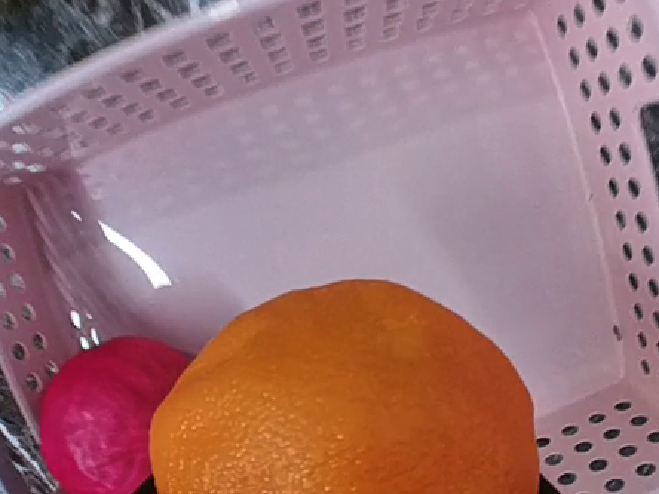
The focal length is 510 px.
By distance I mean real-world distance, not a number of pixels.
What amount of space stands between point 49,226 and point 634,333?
0.28m

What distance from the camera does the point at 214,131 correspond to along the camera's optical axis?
0.21 metres

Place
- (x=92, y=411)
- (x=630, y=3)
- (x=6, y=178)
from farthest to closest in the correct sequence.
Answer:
(x=6, y=178) > (x=92, y=411) > (x=630, y=3)

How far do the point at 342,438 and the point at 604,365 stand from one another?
0.691 feet

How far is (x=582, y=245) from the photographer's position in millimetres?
218

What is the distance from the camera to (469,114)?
0.696 feet

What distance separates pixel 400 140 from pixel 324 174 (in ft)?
0.12

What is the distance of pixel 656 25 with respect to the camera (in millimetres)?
133

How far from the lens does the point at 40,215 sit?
22.2 cm

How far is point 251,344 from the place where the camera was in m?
0.08

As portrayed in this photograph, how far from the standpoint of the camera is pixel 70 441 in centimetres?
16.4

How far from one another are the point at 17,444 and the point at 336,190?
178 millimetres

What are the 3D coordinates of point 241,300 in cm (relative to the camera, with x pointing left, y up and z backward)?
(4.0, -2.4, -22.5)

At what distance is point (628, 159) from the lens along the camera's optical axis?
18.0 centimetres

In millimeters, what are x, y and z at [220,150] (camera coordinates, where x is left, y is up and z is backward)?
(48, 42, -217)

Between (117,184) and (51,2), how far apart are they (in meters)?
0.11

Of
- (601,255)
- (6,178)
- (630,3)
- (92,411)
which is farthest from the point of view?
(601,255)

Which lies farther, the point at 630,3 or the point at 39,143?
the point at 39,143

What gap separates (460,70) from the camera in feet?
0.69

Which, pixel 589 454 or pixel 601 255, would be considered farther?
pixel 601 255

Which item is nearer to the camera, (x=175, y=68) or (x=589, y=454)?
(x=175, y=68)

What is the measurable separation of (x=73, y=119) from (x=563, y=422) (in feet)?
0.81

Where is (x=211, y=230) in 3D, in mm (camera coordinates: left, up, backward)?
(52, 7, -221)
